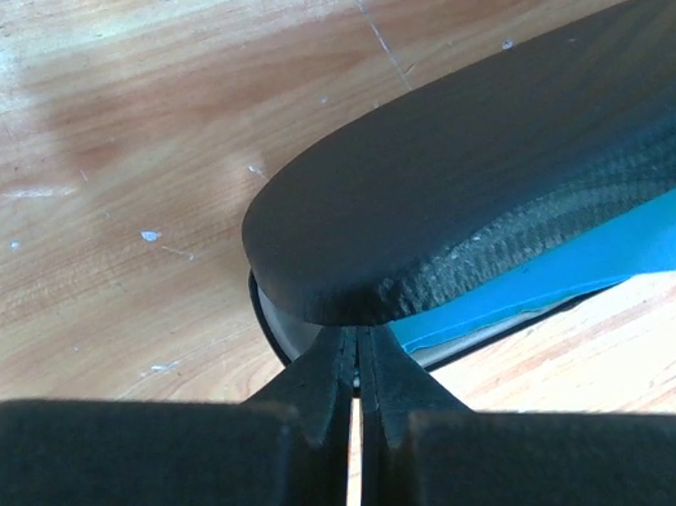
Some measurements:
The surface at <190, 280> — depth?
[A] 46.8 centimeters
[B] 84.1 centimeters
[C] 26.1 centimeters
[D] 14.5 centimeters
Answer:
[D] 14.5 centimeters
Not the pixel distance, the real one: how far is the surface at <7, 431> from the surface at <190, 280>?
[A] 11.3 centimeters
[B] 22.6 centimeters
Answer:
[A] 11.3 centimeters
Give an estimate of the distance between the surface at <394, 360> and the surface at <193, 258>.
[A] 9.6 centimeters
[B] 6.5 centimeters
Answer:
[B] 6.5 centimeters
Guess how far the surface at <667, 242> is from the lens.
[A] 14.9 centimeters
[B] 3.1 centimeters
[C] 6.8 centimeters
[D] 1.4 centimeters
Answer:
[A] 14.9 centimeters
